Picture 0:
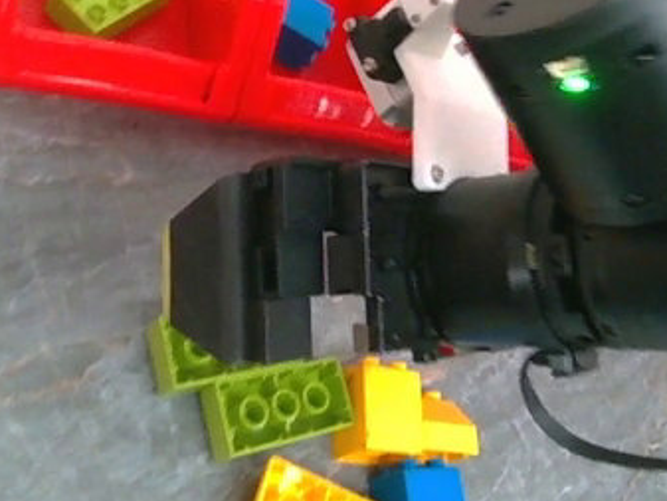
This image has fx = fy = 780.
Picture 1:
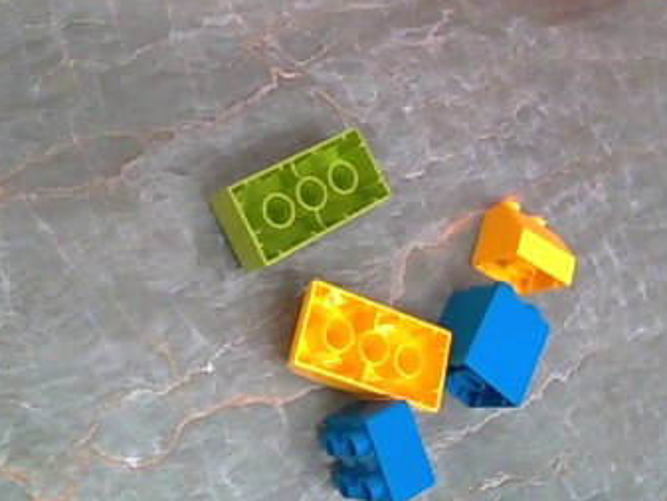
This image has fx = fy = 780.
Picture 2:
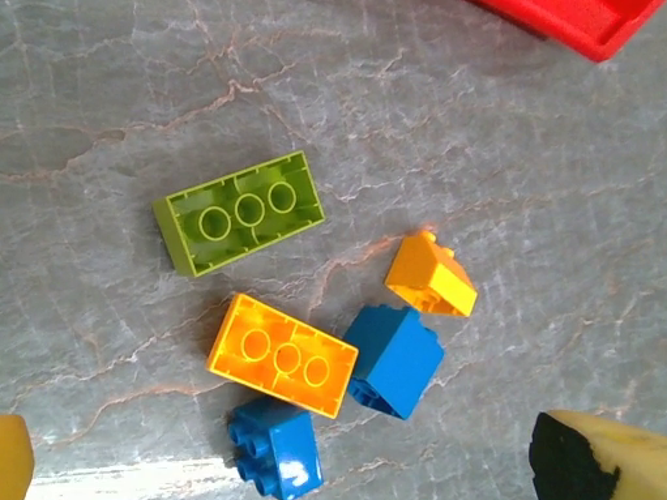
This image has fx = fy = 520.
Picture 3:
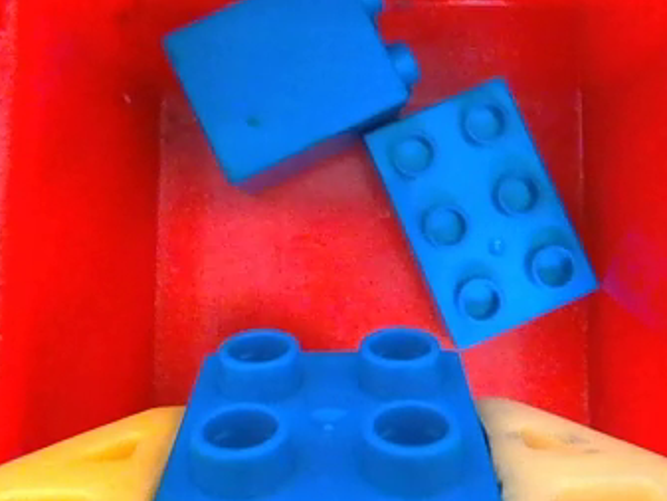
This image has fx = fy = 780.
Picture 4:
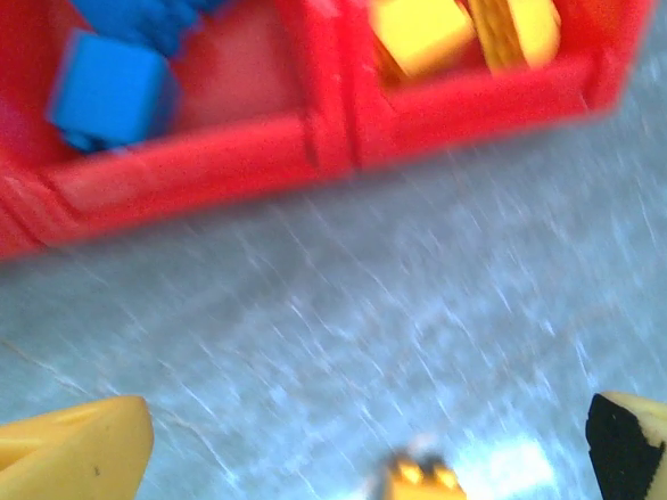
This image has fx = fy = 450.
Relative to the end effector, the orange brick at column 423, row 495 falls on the right.
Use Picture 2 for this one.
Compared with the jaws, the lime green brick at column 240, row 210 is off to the left.
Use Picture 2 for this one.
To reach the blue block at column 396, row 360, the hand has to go right.
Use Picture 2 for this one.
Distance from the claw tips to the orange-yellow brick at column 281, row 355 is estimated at 4.7 inches.
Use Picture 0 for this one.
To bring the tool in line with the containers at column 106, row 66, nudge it left.
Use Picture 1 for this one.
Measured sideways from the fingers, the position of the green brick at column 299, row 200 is 0.6 inches to the left.
